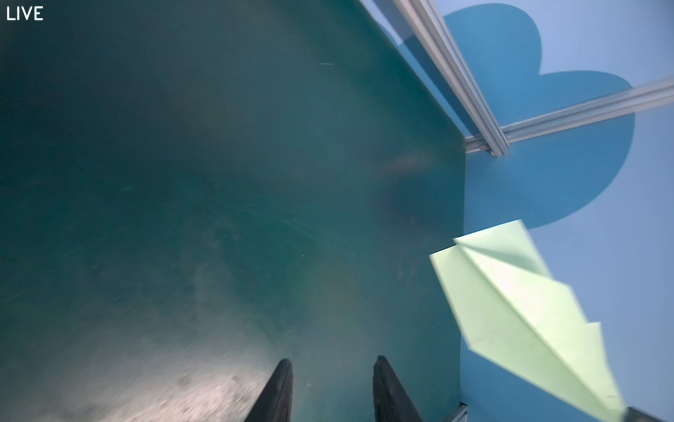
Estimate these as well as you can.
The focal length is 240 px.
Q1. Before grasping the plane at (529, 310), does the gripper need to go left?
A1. nope

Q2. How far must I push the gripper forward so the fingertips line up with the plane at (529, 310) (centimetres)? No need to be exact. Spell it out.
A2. ten centimetres

